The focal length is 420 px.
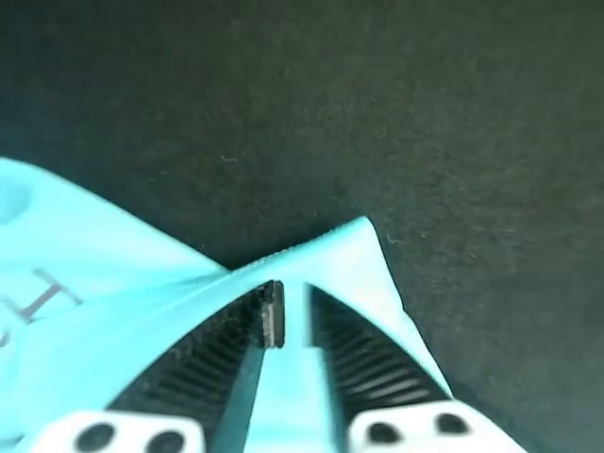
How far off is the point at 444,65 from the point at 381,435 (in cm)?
12.2

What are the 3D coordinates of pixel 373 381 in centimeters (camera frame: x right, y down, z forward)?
(1.3, 3.2, 8.8)

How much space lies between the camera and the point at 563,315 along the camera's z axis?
169 millimetres

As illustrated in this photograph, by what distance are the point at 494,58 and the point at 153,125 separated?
0.121 meters

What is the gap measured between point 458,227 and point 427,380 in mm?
85

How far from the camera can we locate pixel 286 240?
0.161 metres

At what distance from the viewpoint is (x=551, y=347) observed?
0.172 m

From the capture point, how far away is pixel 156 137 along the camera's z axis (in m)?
0.152

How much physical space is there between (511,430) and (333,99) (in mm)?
155

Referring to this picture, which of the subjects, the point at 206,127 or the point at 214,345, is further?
the point at 206,127

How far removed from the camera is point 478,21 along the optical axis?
0.145 metres

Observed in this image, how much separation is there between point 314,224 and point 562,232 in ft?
0.308

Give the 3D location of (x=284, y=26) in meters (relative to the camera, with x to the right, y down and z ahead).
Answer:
(-0.009, -0.068, 0.144)

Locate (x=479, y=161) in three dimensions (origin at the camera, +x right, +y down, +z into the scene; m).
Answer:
(0.061, -0.024, 0.156)

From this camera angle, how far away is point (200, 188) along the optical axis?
156 millimetres

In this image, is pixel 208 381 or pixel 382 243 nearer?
pixel 208 381

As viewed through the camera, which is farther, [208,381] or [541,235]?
[541,235]

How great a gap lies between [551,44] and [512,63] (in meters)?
0.015

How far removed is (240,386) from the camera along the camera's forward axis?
0.309 feet

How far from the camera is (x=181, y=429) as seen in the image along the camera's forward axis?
0.244 ft

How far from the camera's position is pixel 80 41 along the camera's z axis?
14.5 cm
